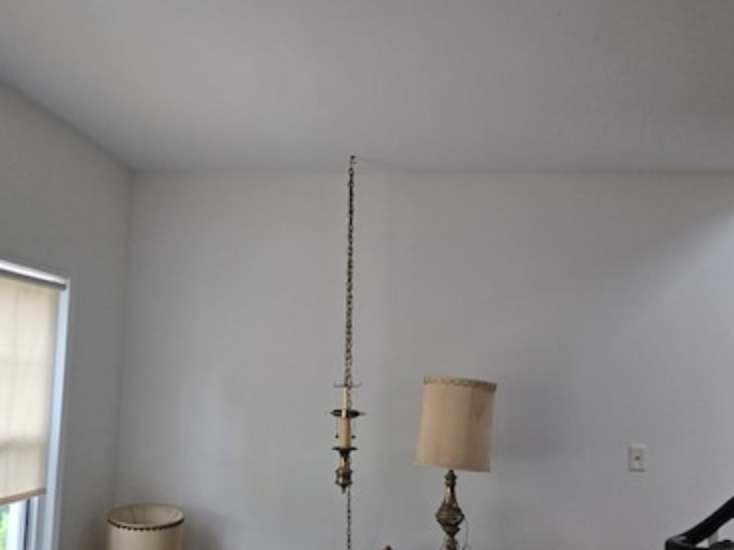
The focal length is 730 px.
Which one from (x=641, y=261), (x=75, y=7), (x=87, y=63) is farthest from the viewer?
(x=641, y=261)

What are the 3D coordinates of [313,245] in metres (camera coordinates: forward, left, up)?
(3.85, 0.28, 0.15)

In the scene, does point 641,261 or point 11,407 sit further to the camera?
point 641,261

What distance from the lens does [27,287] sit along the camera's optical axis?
304 cm

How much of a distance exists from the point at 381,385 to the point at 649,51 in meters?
2.04

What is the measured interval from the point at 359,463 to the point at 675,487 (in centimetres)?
158

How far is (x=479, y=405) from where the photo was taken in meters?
3.22

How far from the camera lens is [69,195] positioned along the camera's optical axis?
3.32 metres

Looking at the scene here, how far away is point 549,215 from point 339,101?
1421mm

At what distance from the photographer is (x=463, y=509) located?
11.8ft

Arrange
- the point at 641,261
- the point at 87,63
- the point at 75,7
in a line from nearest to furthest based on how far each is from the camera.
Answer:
the point at 75,7, the point at 87,63, the point at 641,261

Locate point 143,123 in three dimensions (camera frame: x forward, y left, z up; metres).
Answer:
(3.24, 0.97, 0.66)

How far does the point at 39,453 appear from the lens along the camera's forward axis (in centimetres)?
313

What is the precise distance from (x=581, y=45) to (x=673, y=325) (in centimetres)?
184

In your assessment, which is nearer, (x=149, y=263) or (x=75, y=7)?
(x=75, y=7)

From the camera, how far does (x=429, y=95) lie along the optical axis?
2.82 m

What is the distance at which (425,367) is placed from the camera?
3.72 m

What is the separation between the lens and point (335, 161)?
3677 millimetres

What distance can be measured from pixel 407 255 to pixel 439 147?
64 centimetres

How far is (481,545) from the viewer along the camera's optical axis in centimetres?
354

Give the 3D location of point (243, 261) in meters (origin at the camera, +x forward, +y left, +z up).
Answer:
(3.86, 0.65, 0.07)

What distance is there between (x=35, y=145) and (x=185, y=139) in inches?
25.3
